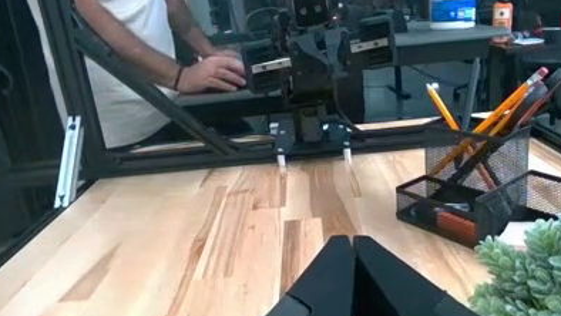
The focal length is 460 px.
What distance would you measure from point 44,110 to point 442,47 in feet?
8.333

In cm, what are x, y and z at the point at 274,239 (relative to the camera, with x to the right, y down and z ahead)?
(-0.6, 9.1, 51.3)

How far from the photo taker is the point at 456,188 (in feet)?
1.664

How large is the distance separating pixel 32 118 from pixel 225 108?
7.329 ft

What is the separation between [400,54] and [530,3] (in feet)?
5.960

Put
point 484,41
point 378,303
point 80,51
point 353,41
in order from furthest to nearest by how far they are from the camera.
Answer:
1. point 484,41
2. point 80,51
3. point 353,41
4. point 378,303

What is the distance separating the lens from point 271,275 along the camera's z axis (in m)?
0.445

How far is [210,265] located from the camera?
18.86 inches

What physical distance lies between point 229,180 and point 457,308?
65.9 centimetres

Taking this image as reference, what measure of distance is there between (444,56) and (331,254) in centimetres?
107.9

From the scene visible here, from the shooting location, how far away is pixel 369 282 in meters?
0.082

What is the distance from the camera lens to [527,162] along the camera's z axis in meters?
0.489

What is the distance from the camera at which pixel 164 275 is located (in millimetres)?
472

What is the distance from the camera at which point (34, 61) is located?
279.1 cm

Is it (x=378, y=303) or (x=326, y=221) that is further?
(x=326, y=221)

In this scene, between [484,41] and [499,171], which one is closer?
[499,171]

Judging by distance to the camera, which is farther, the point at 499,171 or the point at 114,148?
the point at 114,148

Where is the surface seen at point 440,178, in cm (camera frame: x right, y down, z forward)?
(18.9, 2.4, 53.2)

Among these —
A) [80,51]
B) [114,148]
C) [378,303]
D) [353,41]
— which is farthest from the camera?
[114,148]

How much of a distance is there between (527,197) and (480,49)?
673 millimetres

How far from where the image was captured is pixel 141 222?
0.606m

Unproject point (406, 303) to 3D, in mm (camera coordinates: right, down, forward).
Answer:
(19, 22, 69)

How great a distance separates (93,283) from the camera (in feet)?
1.545
